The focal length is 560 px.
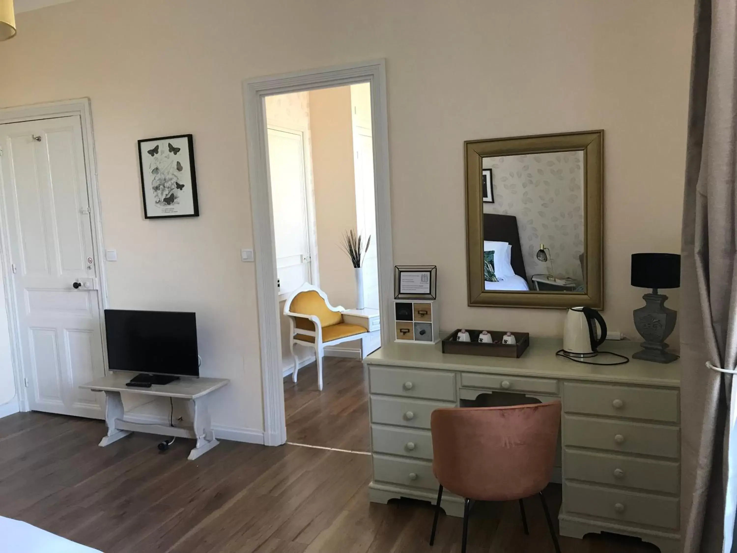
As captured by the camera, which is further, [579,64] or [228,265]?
[228,265]

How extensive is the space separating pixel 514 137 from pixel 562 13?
2.07 feet

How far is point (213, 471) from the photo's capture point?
3408mm

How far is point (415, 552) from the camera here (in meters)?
2.50

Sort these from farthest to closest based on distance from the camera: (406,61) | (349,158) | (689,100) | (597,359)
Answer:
(349,158), (406,61), (597,359), (689,100)

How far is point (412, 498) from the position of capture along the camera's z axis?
9.36ft

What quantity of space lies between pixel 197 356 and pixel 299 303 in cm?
155

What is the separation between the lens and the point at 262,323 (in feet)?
12.0

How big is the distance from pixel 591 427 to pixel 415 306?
1.08 metres

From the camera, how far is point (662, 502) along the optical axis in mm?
2373

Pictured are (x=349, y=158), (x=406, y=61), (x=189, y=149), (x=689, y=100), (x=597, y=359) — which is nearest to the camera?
(x=689, y=100)

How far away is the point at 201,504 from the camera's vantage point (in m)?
3.02

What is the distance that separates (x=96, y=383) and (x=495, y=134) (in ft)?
10.3

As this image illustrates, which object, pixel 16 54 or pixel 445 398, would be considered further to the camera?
pixel 16 54

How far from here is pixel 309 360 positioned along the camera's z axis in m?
5.72

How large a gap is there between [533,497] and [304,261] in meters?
3.36

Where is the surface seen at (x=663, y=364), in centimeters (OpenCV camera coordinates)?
(131, 39, 249)

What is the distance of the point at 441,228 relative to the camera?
3.14 metres

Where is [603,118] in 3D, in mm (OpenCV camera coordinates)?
(1161, -782, 2762)

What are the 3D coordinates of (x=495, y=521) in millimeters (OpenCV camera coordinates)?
(616, 1192, 2721)

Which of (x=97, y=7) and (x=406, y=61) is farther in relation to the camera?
(x=97, y=7)

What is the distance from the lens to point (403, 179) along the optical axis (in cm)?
319

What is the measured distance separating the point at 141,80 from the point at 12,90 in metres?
1.25
